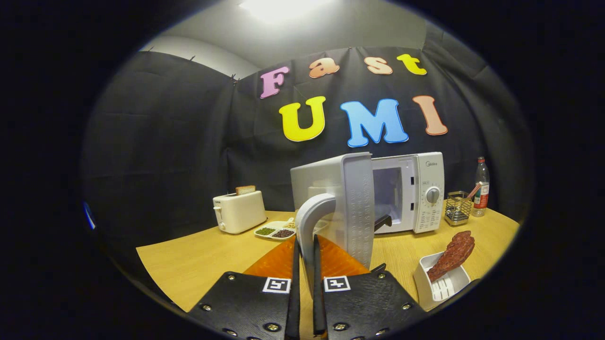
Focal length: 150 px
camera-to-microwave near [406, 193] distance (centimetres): 32.3
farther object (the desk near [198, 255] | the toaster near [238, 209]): toaster
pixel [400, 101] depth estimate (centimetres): 66.2
